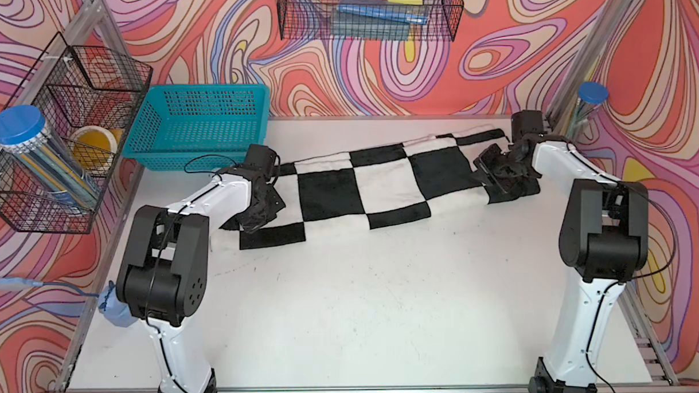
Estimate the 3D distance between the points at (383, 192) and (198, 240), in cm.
60.7
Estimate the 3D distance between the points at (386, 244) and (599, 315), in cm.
46.1
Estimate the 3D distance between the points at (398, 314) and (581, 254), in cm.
41.8
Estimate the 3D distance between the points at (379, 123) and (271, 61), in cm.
36.7
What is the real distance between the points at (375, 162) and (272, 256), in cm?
35.6
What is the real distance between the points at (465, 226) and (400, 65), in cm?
45.7
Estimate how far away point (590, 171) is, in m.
0.637
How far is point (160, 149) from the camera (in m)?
1.152
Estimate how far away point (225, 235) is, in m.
0.961
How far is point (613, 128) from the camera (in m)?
1.006
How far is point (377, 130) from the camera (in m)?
1.264
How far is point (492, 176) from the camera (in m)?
0.936
